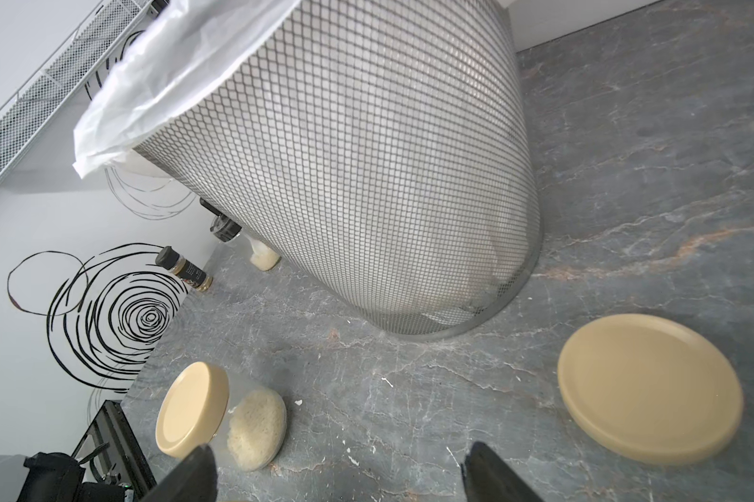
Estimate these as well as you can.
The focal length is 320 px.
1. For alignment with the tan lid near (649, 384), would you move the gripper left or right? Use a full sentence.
Horizontally, the tan lid near (649, 384) is offset from the gripper to the right.
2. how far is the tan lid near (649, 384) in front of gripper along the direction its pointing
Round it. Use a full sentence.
Looking down the gripper's axis, the fingertips are behind the tan lid near (649, 384) by 0.08 metres.
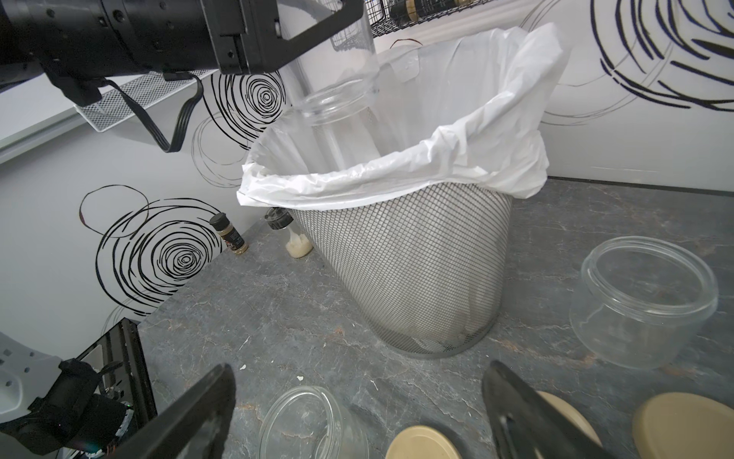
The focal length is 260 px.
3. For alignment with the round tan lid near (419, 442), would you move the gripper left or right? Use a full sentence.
Horizontally, the round tan lid near (419, 442) is offset from the gripper to the right.
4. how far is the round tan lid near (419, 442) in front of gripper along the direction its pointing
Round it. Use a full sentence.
Looking down the gripper's axis, the fingertips are behind the round tan lid near (419, 442) by 0.08 metres.
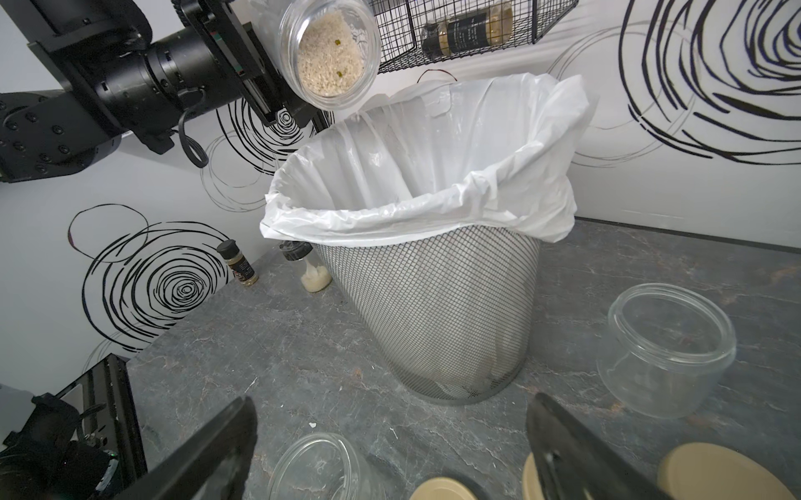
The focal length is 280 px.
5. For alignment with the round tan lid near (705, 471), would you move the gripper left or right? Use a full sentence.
Horizontally, the round tan lid near (705, 471) is offset from the gripper to the right.
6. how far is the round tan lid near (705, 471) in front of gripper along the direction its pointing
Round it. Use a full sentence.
Looking down the gripper's axis, the fingertips are behind the round tan lid near (705, 471) by 0.07 metres.
